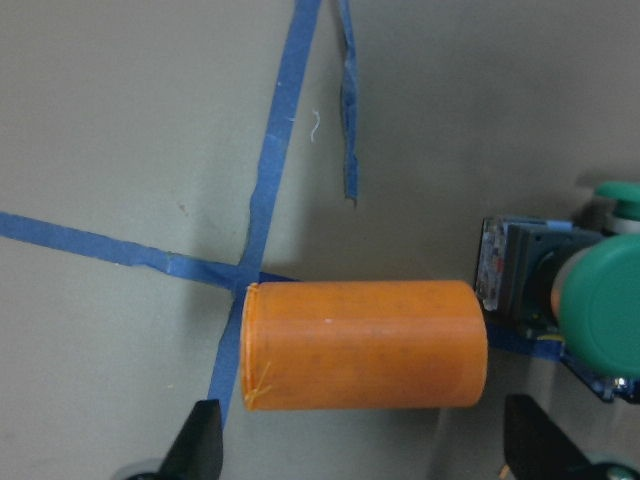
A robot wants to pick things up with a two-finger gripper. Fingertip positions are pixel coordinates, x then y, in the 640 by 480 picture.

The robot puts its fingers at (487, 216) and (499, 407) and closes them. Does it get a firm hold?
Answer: No

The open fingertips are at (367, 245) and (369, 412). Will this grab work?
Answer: Yes

